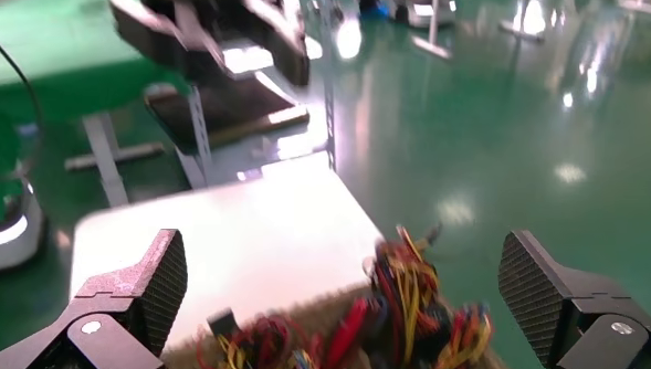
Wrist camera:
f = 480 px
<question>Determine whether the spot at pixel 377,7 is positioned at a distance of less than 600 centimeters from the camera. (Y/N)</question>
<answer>Y.</answer>
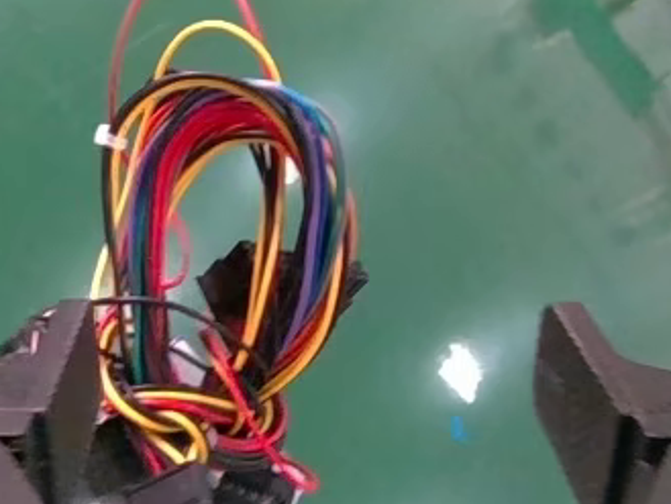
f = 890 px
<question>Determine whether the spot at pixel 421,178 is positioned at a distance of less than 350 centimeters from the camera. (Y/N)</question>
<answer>Y.</answer>
